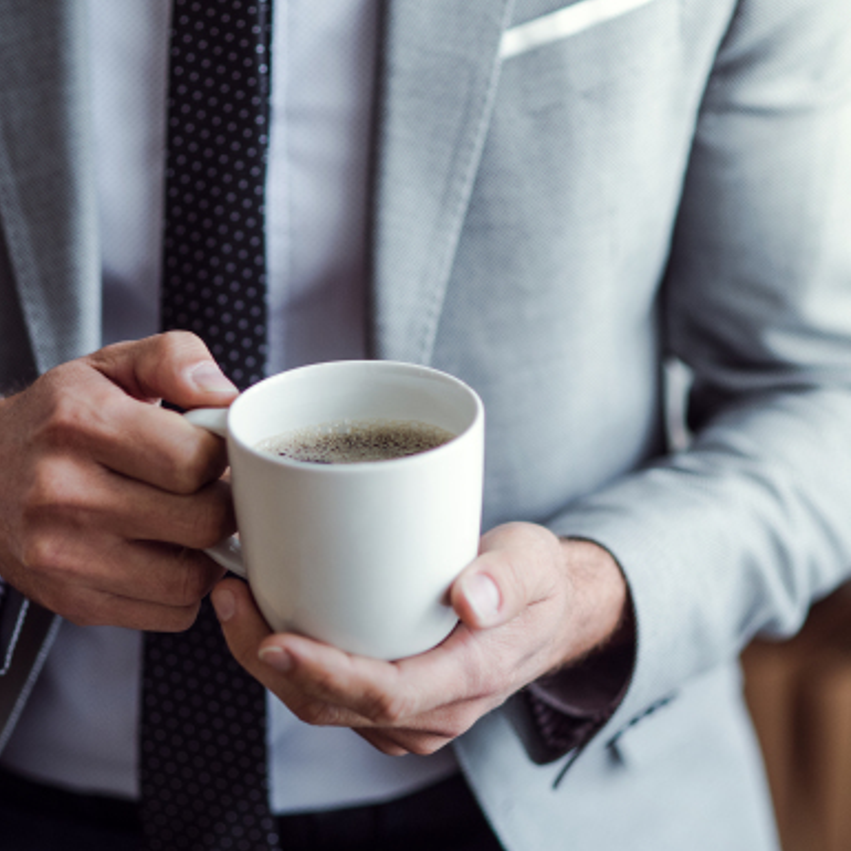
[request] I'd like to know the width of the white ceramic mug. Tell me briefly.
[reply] 0.091 meters
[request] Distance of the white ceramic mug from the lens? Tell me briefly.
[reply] It's roughly 0.526 meters from the lens.
